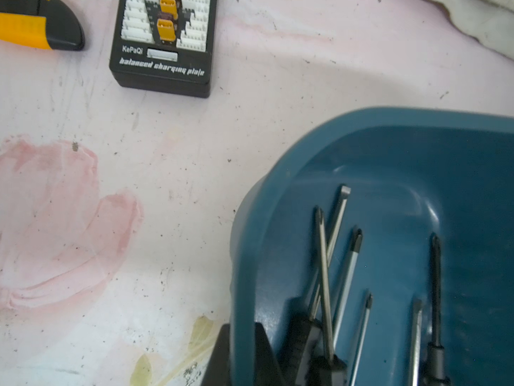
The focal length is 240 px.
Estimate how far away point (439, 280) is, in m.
0.155
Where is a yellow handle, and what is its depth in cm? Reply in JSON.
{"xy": [16, 28], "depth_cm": 15.9}
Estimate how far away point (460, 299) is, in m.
0.151
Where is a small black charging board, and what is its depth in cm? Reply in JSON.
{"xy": [162, 46], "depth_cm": 16.4}
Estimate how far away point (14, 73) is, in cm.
16.8
